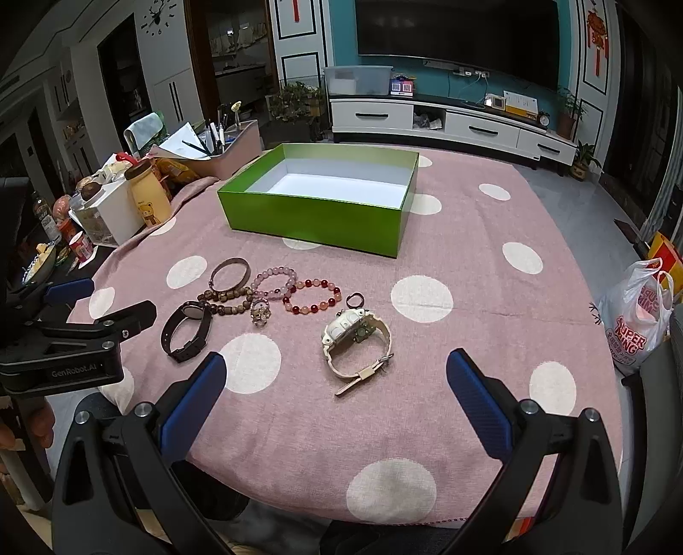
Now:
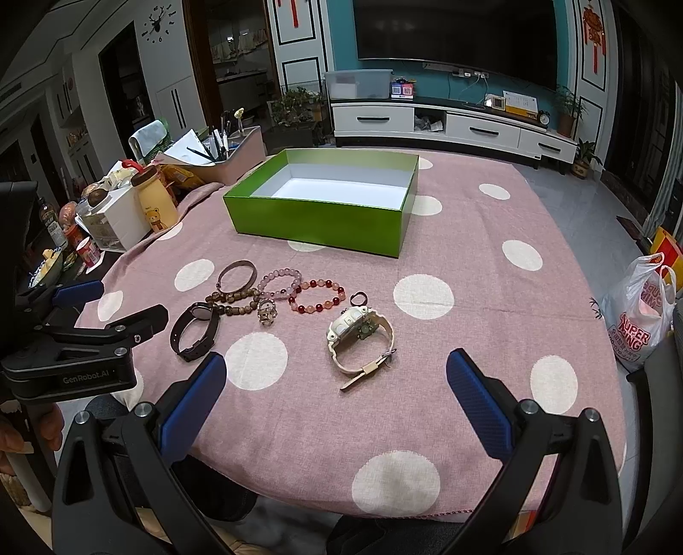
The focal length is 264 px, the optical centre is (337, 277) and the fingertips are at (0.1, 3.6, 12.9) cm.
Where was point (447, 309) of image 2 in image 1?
[446, 312]
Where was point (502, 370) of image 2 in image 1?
[501, 375]
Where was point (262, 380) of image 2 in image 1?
[254, 383]
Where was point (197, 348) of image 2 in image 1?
[188, 349]
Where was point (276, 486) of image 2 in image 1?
[268, 493]
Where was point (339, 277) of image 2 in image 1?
[335, 276]
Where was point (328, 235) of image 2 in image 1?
[324, 233]
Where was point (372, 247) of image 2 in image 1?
[370, 246]
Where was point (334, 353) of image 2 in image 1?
[329, 357]
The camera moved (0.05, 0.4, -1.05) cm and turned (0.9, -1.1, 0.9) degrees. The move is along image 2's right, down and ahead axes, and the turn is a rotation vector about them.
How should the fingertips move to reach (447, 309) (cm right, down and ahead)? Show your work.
In image 1: (446, 312)
Lens distortion: small
Without the rotation = (446, 312) rotated by (-0.9, 1.1, -0.9) degrees = (453, 315)
Shift in x = 453 − 447 = 6 px, too small to triangulate
Depth ≈ 27.7 cm
Right of the camera ≈ 12.3 cm
Down from the camera ≈ 3.7 cm
From the fingertips = (right, down, depth) − fingertips = (12.3, 3.7, 27.7) − (0.1, 3.6, 12.9) = (12.2, 0.1, 14.8) cm
Is that point where the fingertips would close? no
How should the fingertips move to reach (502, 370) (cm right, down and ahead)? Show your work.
In image 1: (501, 375)
Lens distortion: too large to triangulate
Depth ≈ 21.6 cm
Right of the camera ≈ 16.6 cm
Down from the camera ≈ 9.5 cm
From the fingertips = (right, down, depth) − fingertips = (16.6, 9.5, 21.6) − (0.1, 3.6, 12.9) = (16.5, 5.9, 8.7) cm
Is that point where the fingertips would close? no
